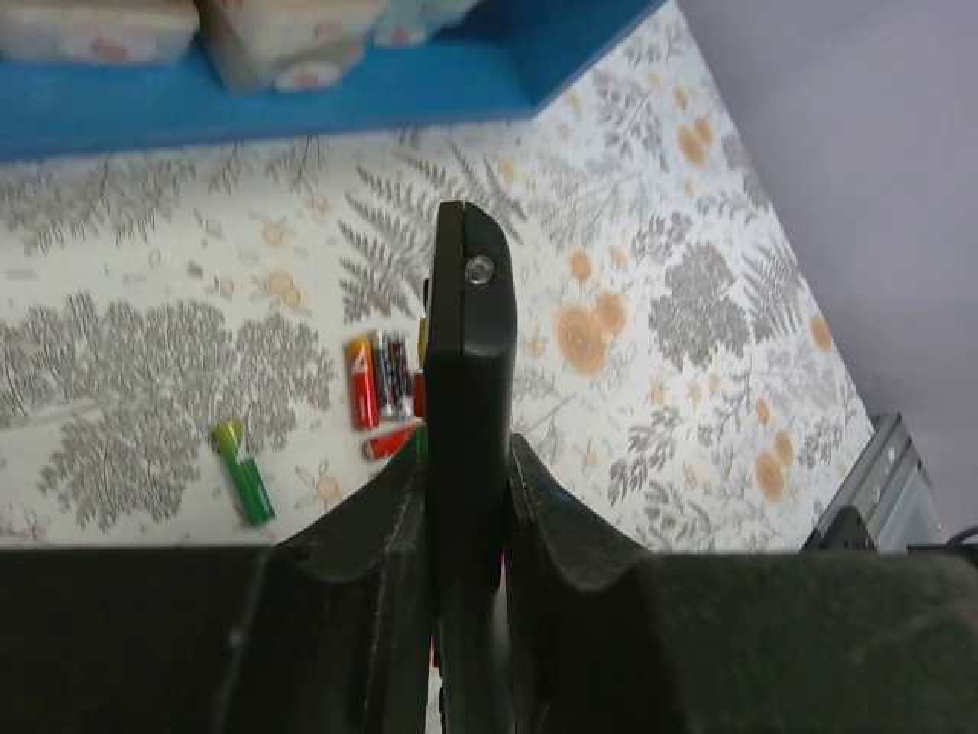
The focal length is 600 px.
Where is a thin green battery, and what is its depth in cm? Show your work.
Position in the image: (229, 435)
Endpoints: (225, 424), (262, 523)
Apparent size = √((262 − 225)² + (523 − 424)²) = 106 px
Real size ≈ 4.2 cm
Distance from the camera = focal length × real size / apparent size = 600 × 4.2 / 106 = 23.8 cm
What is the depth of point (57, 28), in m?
0.215
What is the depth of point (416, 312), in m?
0.317
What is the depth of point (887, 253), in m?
0.611
